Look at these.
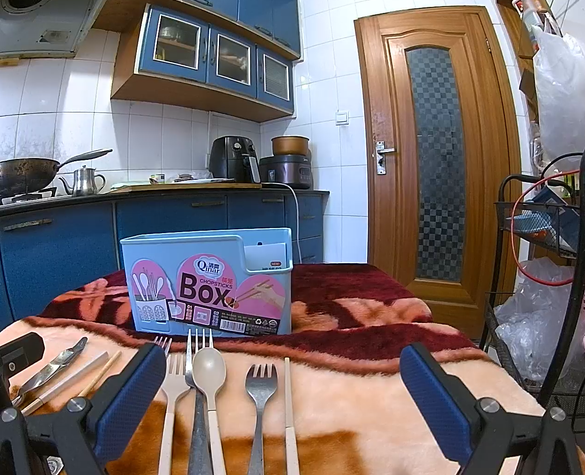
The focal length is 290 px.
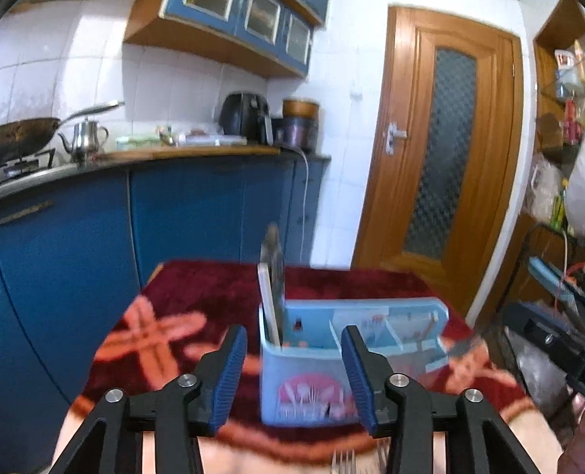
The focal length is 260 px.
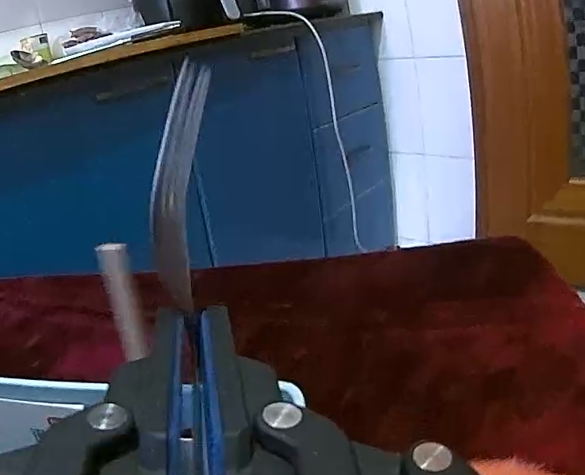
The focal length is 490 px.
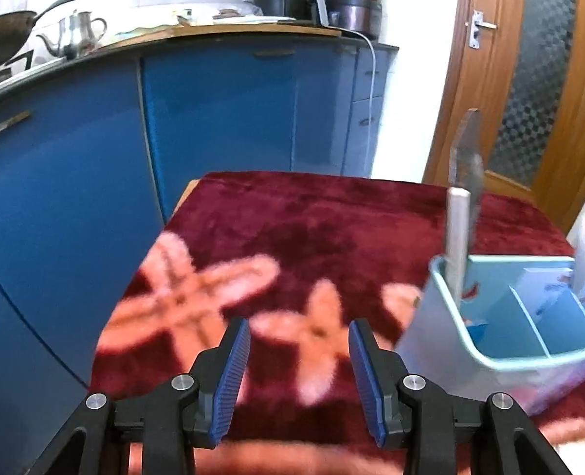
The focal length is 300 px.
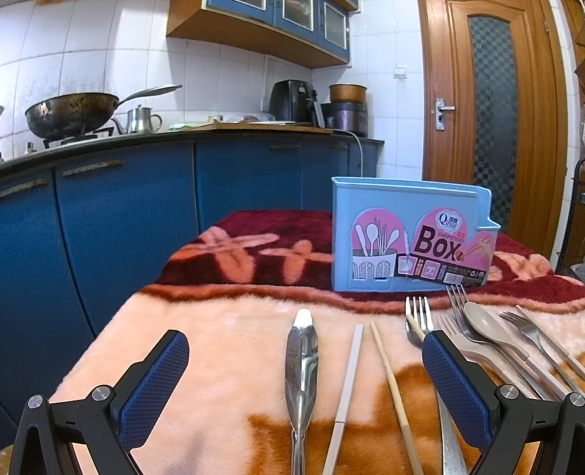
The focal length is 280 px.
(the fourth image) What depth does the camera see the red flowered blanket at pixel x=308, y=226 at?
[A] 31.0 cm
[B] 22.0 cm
[A] 31.0 cm
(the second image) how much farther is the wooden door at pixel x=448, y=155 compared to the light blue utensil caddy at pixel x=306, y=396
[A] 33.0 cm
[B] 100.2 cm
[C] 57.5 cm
[B] 100.2 cm
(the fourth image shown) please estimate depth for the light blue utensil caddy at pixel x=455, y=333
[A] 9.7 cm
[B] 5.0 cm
[A] 9.7 cm
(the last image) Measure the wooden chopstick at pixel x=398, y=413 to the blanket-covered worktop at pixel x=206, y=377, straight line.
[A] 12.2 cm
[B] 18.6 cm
[A] 12.2 cm
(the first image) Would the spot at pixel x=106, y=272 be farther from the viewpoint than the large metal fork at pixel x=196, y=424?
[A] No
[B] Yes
[B] Yes
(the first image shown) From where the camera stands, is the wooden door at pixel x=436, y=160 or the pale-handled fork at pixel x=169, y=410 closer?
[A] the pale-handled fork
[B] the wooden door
[A] the pale-handled fork
